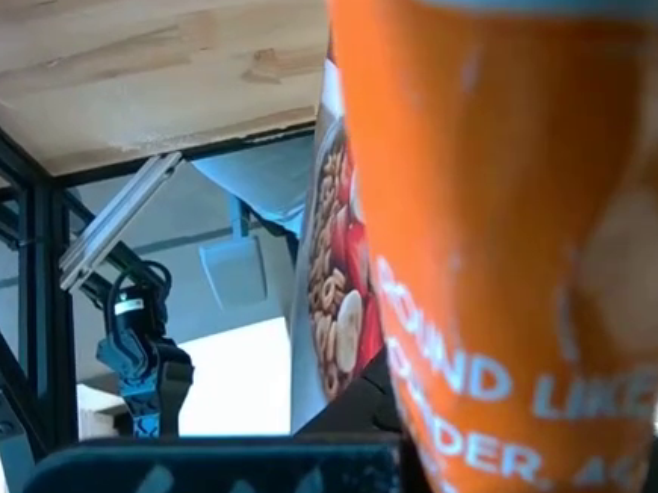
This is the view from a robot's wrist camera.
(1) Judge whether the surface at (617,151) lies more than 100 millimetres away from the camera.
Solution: no
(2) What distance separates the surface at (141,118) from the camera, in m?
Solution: 0.423 metres
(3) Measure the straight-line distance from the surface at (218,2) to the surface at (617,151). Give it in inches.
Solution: 13.8 inches
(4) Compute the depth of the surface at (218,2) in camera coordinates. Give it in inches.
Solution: 13.5 inches
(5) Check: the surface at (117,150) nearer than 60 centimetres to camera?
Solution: yes
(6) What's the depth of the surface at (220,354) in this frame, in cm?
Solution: 264.3 centimetres
